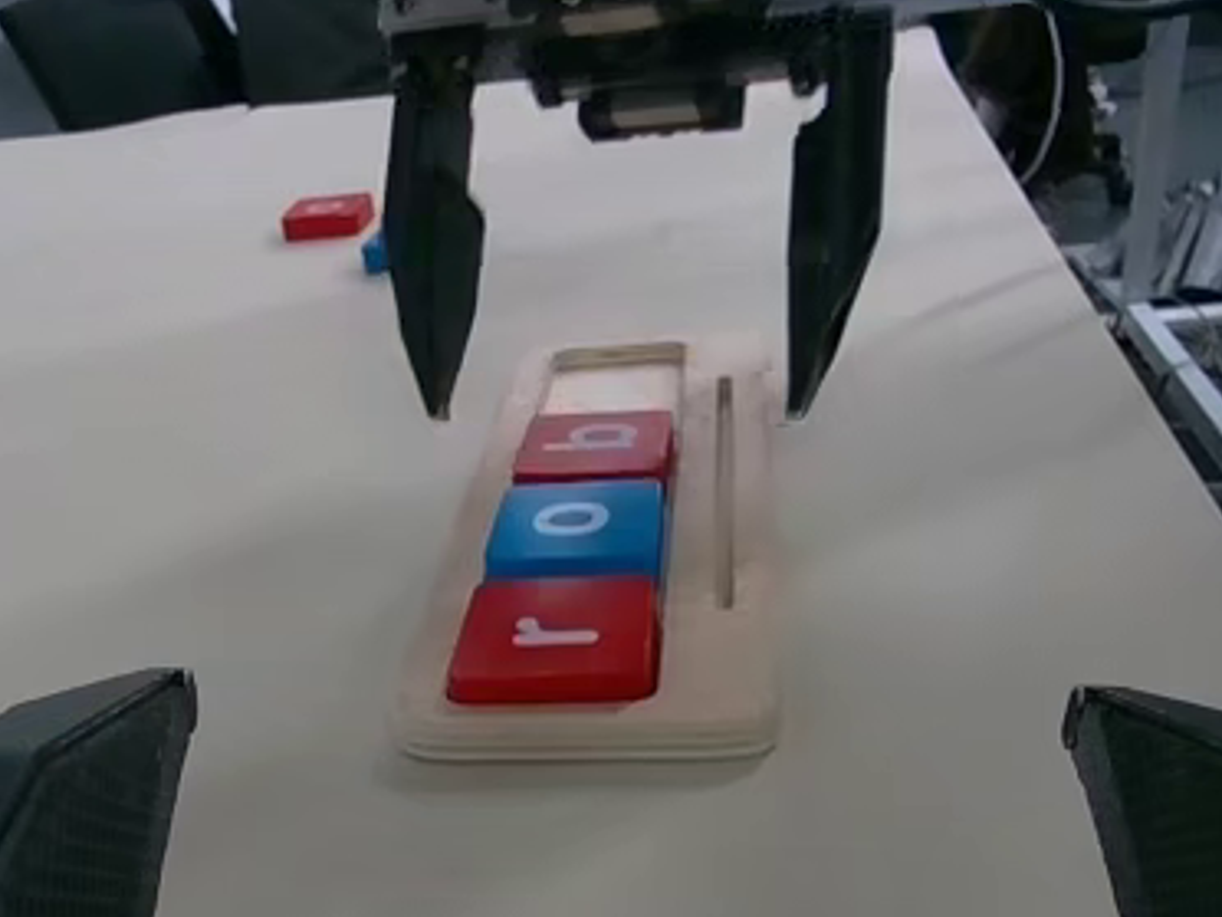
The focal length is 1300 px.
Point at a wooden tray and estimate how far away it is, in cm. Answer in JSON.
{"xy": [711, 708], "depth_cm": 19.1}
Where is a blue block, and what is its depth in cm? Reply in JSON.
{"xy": [592, 527], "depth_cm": 23.2}
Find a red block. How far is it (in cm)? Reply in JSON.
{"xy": [543, 642], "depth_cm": 20.3}
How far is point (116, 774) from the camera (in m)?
0.084
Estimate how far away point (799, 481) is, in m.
0.262
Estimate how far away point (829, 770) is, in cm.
19.1
